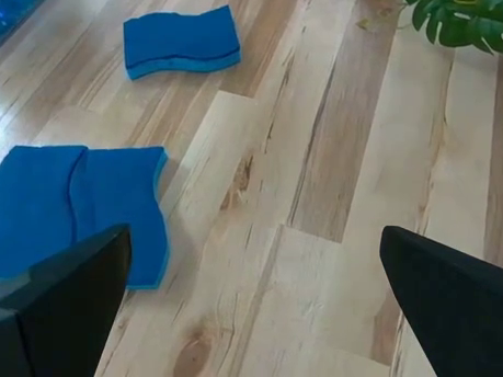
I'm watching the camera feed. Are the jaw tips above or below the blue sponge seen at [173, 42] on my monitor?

below

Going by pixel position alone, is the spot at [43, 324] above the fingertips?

no

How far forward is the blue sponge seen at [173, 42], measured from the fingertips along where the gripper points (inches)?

9.9 inches

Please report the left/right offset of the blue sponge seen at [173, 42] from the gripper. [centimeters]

6.3 centimeters left

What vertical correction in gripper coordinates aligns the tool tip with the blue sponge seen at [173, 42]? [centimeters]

6.6 centimeters up

